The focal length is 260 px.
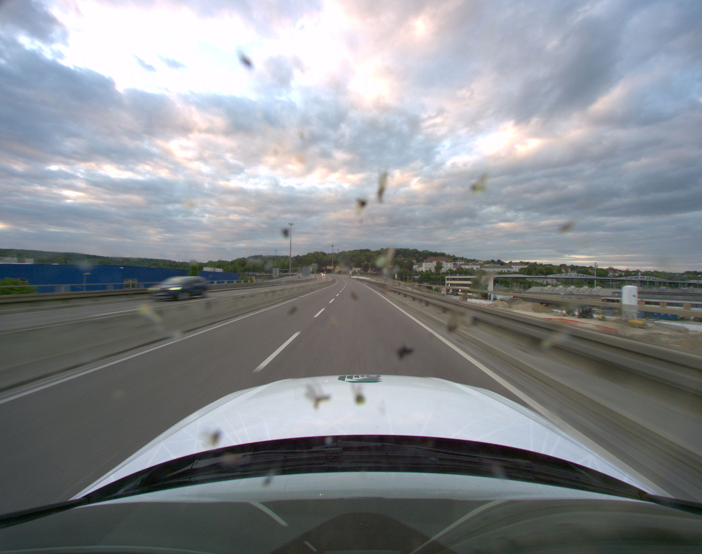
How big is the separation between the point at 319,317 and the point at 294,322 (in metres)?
1.43

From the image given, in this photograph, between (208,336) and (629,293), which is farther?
(629,293)

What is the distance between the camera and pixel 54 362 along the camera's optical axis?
4674mm

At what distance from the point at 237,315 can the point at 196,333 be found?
355 centimetres

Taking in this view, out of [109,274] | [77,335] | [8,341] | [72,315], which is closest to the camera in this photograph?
[8,341]

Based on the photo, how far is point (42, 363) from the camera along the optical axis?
4.49 m

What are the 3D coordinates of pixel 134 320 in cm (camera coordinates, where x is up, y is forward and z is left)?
(-114, 676, 570)

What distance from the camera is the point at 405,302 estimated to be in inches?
562

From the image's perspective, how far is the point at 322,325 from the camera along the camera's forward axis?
8.45 m

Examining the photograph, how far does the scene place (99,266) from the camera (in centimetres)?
5638

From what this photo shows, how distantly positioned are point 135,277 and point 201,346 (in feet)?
241

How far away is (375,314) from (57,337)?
873cm

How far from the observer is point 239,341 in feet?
21.1

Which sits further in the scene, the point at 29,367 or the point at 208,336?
the point at 208,336

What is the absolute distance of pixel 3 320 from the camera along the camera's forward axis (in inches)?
365

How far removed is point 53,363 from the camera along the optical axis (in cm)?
462

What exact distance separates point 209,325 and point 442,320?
7579mm

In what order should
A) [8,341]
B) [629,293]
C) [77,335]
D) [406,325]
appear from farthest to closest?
[629,293] > [406,325] > [77,335] > [8,341]

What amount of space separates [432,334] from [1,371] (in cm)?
803

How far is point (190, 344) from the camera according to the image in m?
6.20

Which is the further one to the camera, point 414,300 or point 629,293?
point 629,293

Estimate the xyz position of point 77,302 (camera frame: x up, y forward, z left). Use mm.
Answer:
(-1460, 14192, 15063)

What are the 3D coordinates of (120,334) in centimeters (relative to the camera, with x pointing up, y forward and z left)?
(-141, 630, 563)
